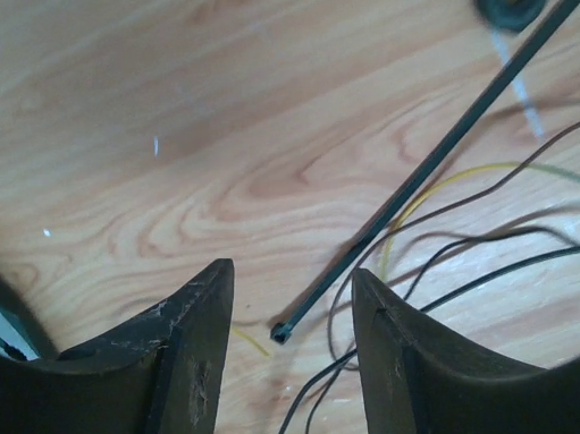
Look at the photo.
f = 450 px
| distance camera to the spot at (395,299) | 0.109m |
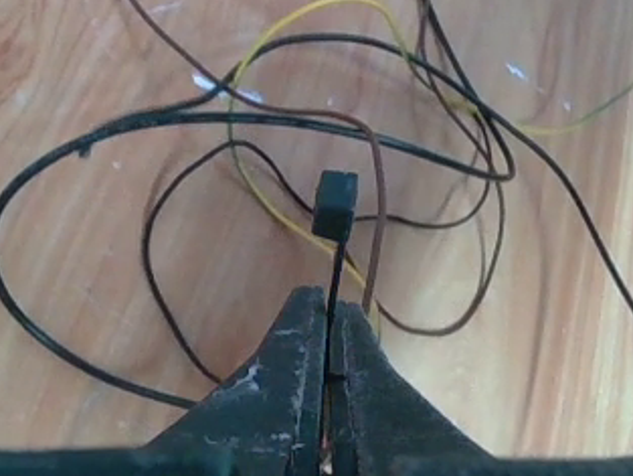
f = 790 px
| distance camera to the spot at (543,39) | 0.356m |
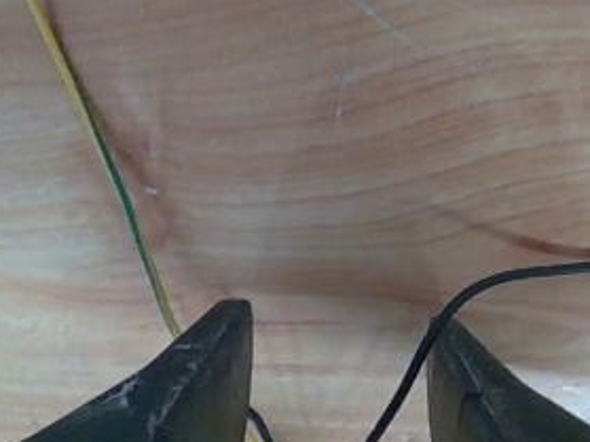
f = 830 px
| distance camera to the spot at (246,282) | 0.159m |
